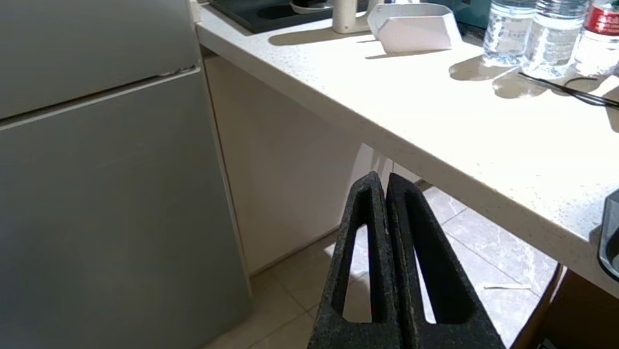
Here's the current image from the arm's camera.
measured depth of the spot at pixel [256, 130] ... 1.140 meters
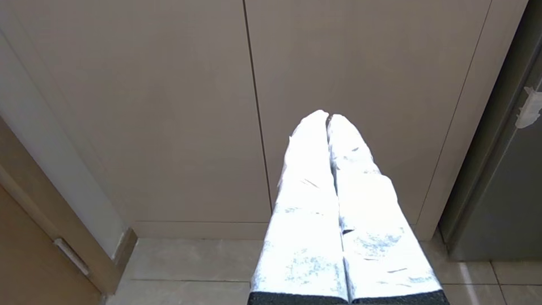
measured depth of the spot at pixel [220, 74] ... 0.790 meters
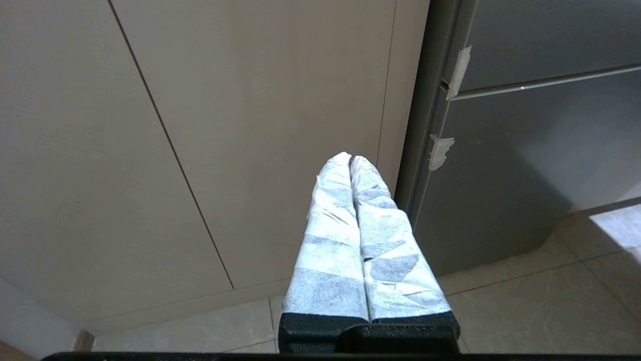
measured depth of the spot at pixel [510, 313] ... 1.145 meters
